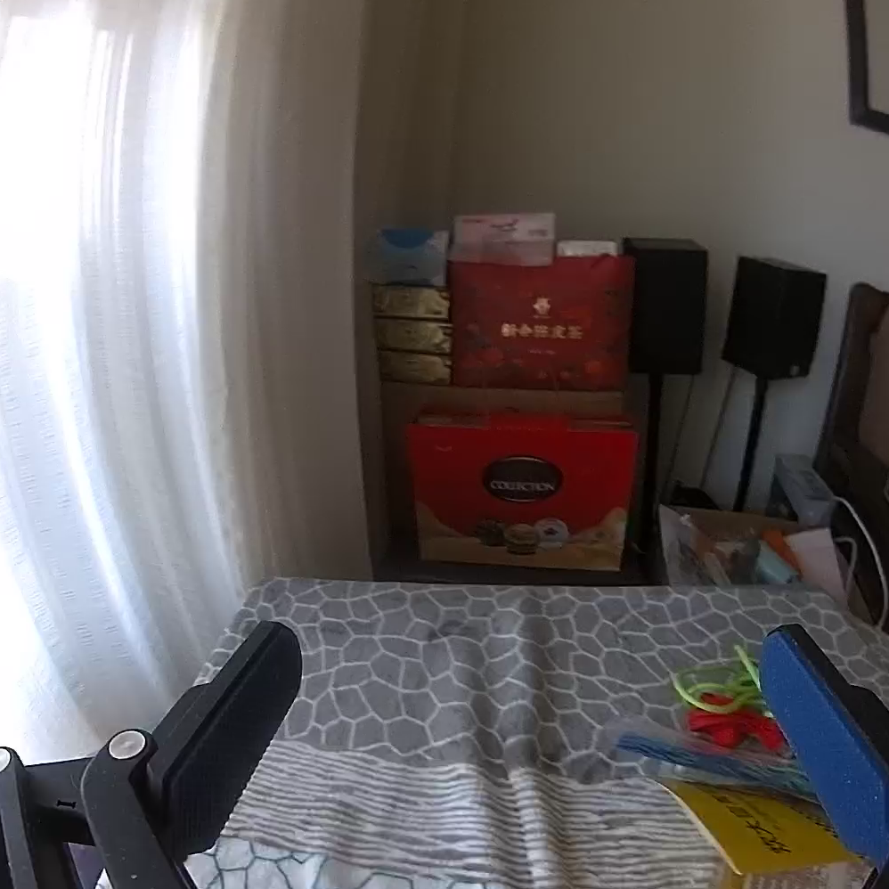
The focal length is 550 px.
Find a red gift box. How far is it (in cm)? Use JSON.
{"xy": [556, 324], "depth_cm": 80.4}
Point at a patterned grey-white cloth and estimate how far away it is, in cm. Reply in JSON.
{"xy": [436, 844], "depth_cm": 27.6}
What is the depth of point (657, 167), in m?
1.016
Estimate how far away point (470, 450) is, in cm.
78.2
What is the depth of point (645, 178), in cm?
102.9
